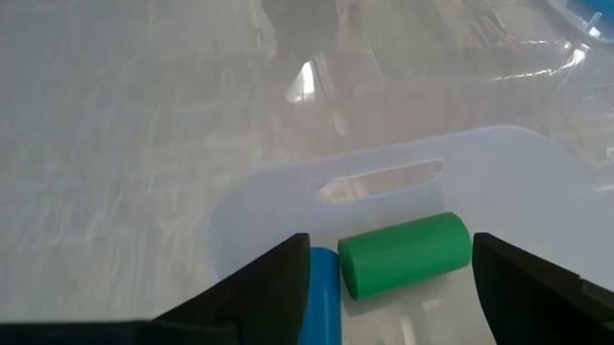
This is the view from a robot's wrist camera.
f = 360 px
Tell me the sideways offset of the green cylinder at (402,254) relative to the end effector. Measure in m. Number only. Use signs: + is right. +0.011
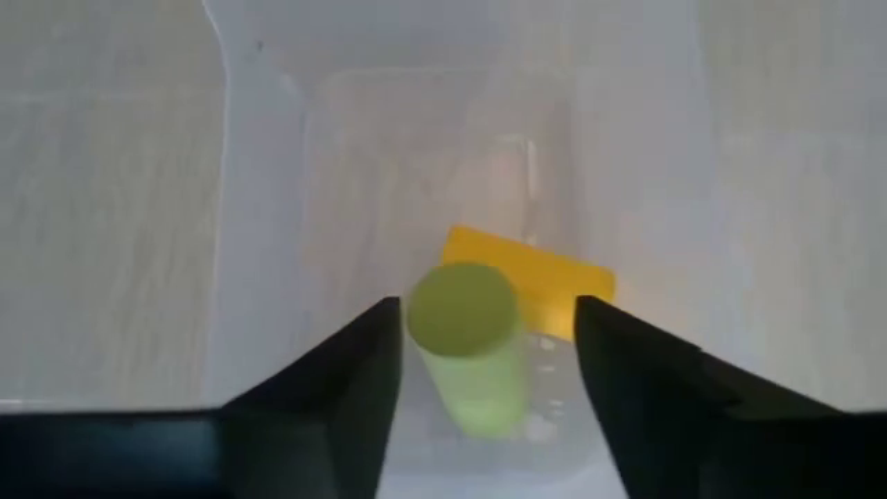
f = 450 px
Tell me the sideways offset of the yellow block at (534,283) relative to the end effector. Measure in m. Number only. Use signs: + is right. +0.021
